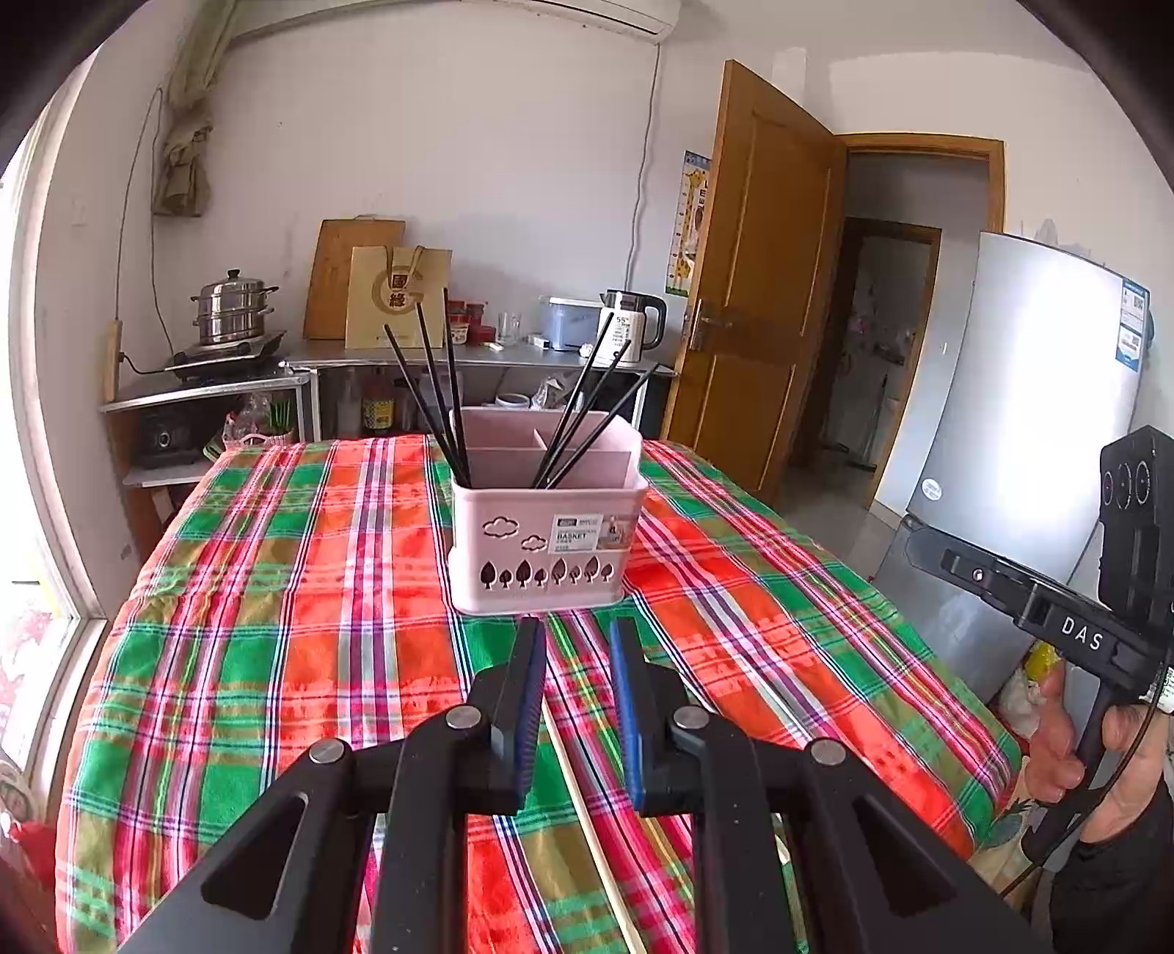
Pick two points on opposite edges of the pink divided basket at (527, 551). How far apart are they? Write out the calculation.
Real size ≈ 13.9 cm
Edge pixels: (453, 508), (637, 520)
Size in the image = √((637 − 453)² + (520 − 508)²) = 184 px
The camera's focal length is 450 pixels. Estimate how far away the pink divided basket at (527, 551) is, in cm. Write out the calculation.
Depth = focal length × real size ÷ size in the image = 450 × 13.9 ÷ 184 = 34.0 cm
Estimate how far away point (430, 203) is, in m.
1.248
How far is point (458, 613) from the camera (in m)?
0.346
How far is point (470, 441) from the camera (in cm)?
36.8
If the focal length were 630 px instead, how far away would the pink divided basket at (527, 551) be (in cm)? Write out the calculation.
Depth = focal length × real size ÷ size in the image = 630 × 13.9 ÷ 184 = 47.6 cm
